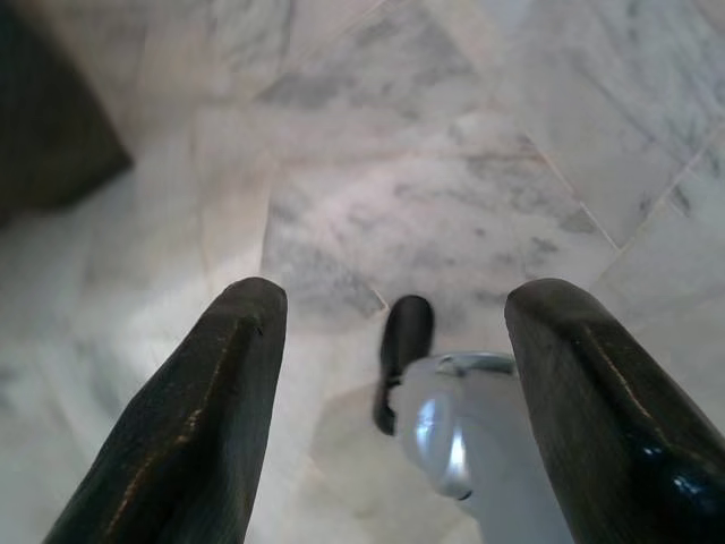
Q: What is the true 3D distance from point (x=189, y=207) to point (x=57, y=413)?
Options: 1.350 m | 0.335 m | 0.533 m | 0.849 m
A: 0.335 m
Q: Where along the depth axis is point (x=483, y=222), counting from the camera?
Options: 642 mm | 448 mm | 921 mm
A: 642 mm
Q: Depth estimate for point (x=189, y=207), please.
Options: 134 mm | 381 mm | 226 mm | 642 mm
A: 642 mm
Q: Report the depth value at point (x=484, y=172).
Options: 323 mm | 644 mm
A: 644 mm
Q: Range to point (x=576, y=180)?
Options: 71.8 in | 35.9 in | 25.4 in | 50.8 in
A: 25.4 in
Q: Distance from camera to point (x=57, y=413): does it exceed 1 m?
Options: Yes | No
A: No
